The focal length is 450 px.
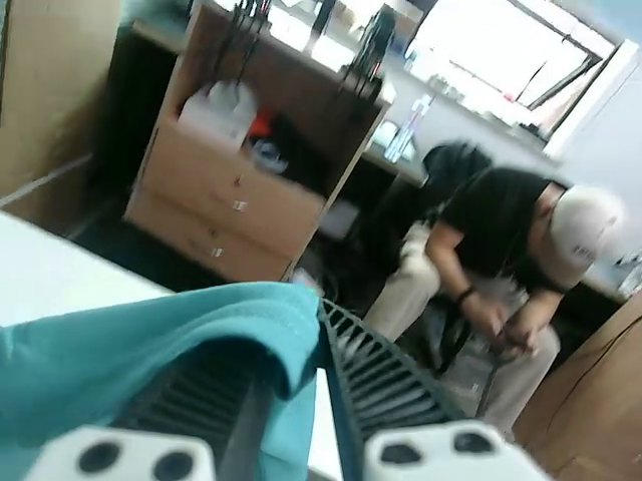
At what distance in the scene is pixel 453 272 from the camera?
137.0 centimetres

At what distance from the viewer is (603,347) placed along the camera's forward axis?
1.79m

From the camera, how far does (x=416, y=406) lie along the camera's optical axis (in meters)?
0.09

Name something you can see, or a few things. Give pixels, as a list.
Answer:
- teal shirt (151,352)

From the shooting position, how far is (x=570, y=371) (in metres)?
1.85

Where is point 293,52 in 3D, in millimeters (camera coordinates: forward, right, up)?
(1069, -86, 444)

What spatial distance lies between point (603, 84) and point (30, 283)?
7.397 feet

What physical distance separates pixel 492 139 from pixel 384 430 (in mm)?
2019

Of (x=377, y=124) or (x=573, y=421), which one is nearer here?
(x=377, y=124)

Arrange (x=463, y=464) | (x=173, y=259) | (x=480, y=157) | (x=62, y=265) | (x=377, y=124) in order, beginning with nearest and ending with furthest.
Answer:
(x=463, y=464) < (x=62, y=265) < (x=377, y=124) < (x=173, y=259) < (x=480, y=157)

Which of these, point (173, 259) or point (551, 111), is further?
point (551, 111)

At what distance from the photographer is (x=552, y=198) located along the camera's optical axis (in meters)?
1.30

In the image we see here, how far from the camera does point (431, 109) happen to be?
1.89 meters

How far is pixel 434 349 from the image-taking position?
6.541ft

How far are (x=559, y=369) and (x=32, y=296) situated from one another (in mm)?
1977

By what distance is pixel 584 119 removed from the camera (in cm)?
203.5

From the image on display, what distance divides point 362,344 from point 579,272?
138.1cm

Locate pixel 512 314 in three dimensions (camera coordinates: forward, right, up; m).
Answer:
(1.409, 0.565, -0.228)
